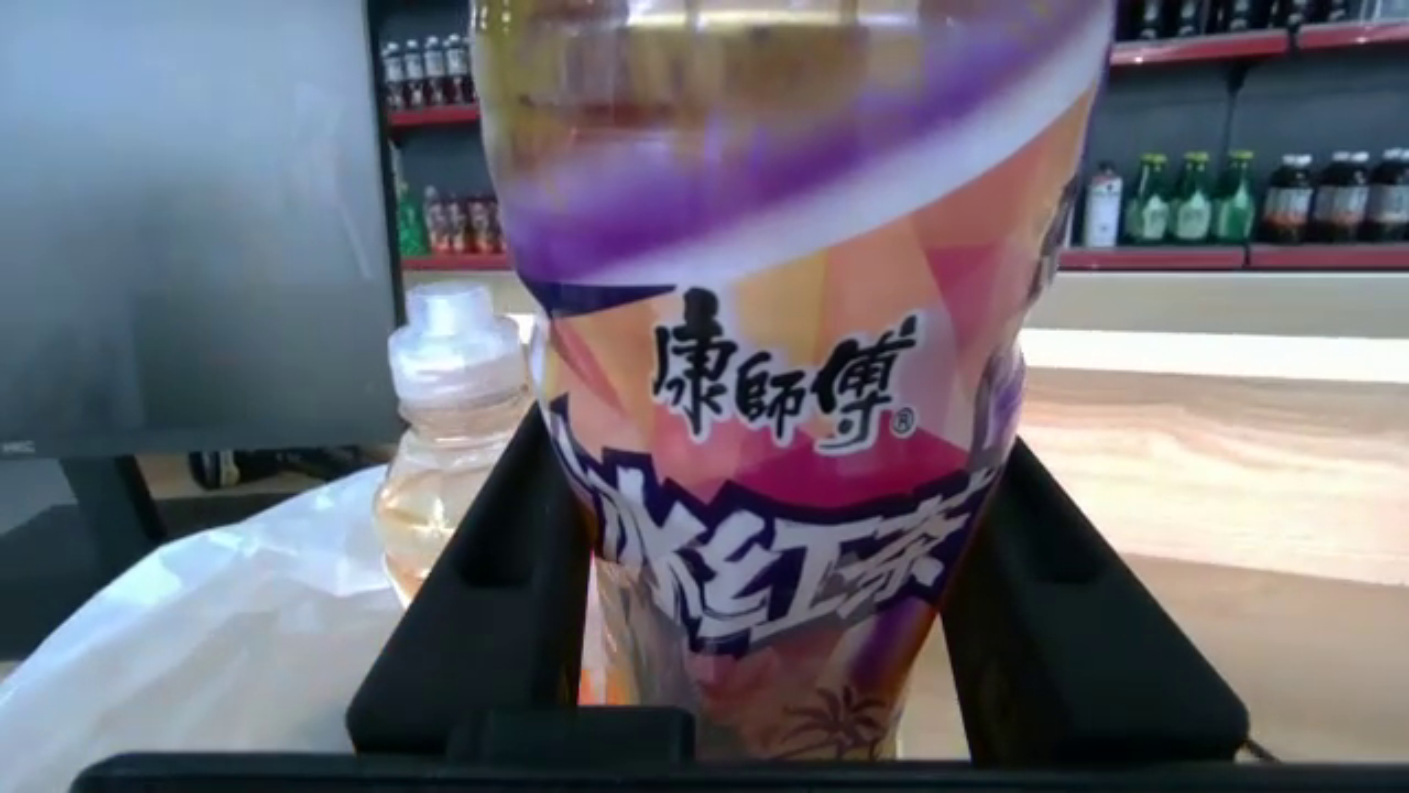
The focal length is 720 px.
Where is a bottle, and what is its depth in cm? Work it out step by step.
Position in the image: (1236, 208)
Edges: (1233, 153), (1233, 243)
Span in the image = 243 - 153 = 90 px
Real span ≈ 18.8 cm
Distance = focal length · real span / span in the image = 720 · 18.8 / 90 = 150.4 cm
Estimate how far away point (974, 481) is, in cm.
7.9
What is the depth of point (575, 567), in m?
0.086
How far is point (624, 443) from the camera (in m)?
0.075
